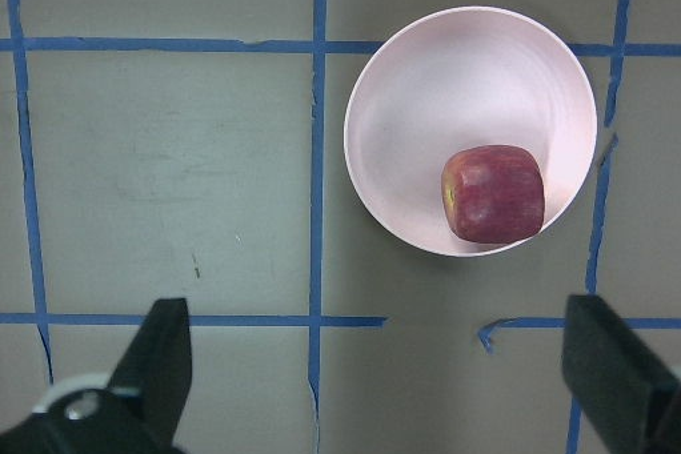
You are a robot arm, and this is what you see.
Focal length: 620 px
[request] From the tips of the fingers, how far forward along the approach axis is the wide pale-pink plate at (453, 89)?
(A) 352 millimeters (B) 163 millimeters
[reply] (A)
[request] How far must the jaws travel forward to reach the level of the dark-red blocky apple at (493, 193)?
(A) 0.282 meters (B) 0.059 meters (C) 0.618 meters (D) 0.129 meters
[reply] (A)
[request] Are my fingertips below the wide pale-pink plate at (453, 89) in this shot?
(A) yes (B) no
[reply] (A)
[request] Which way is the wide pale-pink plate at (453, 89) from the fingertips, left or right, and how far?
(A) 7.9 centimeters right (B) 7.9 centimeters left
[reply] (A)
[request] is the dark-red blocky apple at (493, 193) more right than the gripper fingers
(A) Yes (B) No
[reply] (A)
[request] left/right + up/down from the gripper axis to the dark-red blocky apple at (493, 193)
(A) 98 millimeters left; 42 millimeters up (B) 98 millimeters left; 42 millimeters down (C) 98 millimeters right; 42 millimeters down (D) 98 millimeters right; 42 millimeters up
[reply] (C)
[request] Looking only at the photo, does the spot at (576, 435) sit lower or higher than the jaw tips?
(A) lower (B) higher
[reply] (A)
